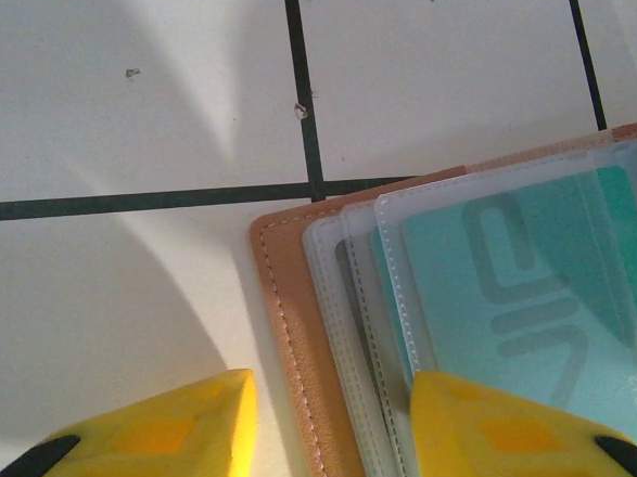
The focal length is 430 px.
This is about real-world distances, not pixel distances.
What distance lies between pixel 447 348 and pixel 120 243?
3.15 inches

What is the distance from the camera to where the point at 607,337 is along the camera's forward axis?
115mm

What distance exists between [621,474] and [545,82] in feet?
0.386

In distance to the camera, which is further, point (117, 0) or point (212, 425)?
point (117, 0)

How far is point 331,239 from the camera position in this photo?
4.03 inches

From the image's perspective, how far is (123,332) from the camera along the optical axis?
9.3cm

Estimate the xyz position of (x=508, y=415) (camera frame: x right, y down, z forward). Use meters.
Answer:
(0.032, 0.029, 0.070)

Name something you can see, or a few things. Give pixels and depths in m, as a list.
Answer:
- teal-green credit card [502,287]: 0.110 m

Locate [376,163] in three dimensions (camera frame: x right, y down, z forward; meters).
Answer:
(0.015, -0.020, 0.115)

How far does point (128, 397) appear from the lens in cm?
9.2

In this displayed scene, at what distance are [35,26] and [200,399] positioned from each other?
0.298 feet

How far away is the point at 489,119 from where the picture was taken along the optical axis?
12.6cm

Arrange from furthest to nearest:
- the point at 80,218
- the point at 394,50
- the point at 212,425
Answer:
the point at 394,50
the point at 80,218
the point at 212,425

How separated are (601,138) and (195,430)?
0.145m

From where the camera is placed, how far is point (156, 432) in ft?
0.238

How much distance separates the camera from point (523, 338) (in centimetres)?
11.0

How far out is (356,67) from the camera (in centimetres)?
11.7
